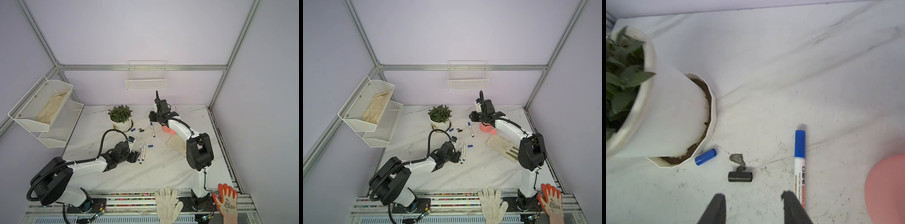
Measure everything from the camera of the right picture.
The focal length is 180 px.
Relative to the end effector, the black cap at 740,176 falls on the left.
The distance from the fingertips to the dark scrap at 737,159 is 182 mm.
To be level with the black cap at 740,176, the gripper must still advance 117 mm.
